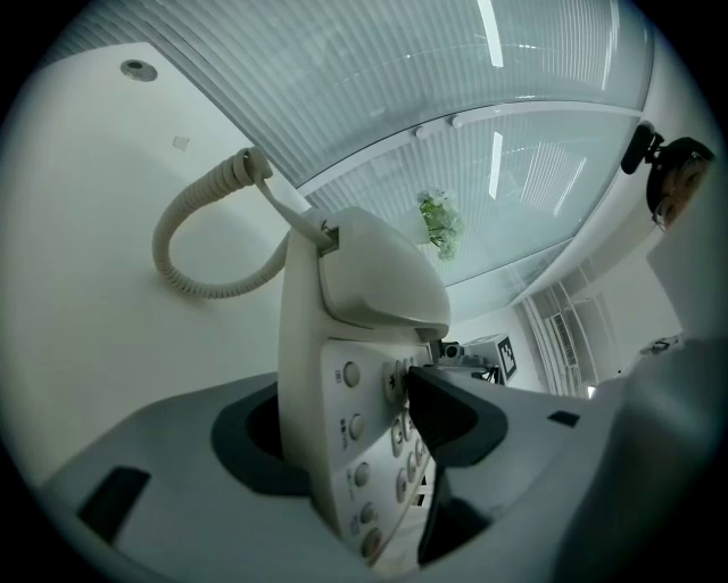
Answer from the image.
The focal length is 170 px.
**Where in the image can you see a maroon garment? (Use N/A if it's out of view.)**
N/A

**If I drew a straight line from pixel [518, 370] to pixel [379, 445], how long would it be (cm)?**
26.8 centimeters

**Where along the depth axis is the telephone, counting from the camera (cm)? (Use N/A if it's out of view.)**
5.7 centimeters

